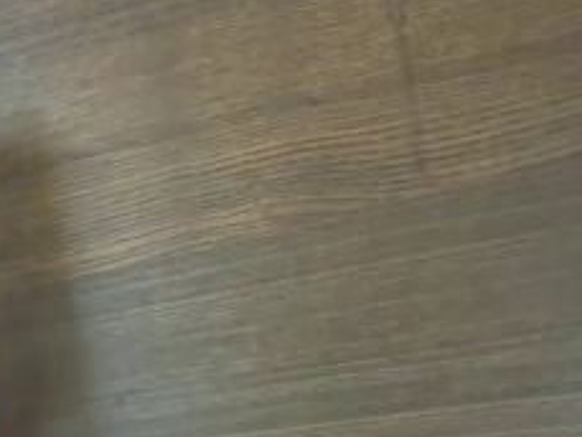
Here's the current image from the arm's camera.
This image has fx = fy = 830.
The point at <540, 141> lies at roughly 36.0 centimetres from the camera.
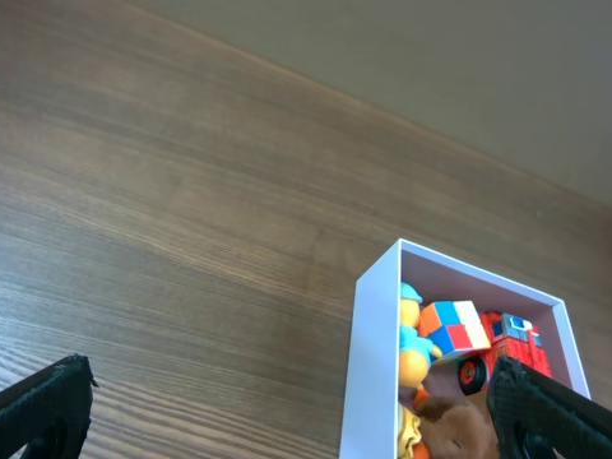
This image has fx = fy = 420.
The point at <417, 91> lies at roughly 64.0 centimetres from the camera.
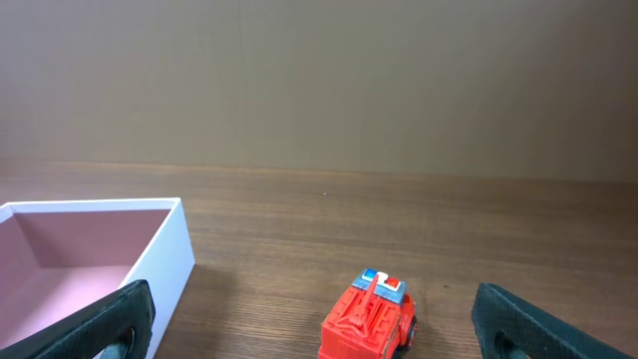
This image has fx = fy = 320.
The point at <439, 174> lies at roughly 61.7 centimetres from the camera.
